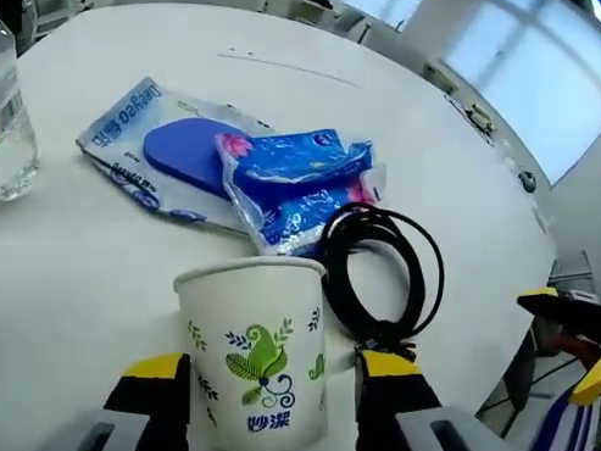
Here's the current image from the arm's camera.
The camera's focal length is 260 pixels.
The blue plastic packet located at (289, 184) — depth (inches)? It's 6.7 inches away.
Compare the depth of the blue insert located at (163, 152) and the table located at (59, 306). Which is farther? Probably the blue insert.
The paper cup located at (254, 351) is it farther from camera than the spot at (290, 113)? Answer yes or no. No
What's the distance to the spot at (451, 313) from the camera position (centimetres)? Looks like 22.1 centimetres.
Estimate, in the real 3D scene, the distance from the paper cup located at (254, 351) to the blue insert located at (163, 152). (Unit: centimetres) Estimated: 16.1 centimetres.
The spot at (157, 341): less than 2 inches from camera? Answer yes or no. No
